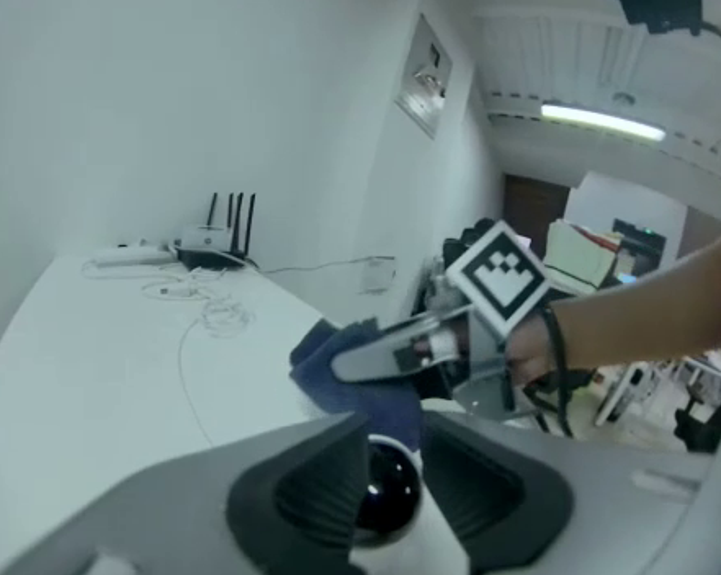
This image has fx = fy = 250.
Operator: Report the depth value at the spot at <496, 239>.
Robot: About 17.2 cm
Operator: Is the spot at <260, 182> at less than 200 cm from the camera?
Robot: Yes
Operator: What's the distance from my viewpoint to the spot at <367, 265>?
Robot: About 131.1 cm
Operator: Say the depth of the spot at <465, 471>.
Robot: About 6.8 cm
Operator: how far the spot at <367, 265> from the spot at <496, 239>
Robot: About 114.4 cm
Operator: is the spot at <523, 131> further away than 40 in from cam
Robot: Yes
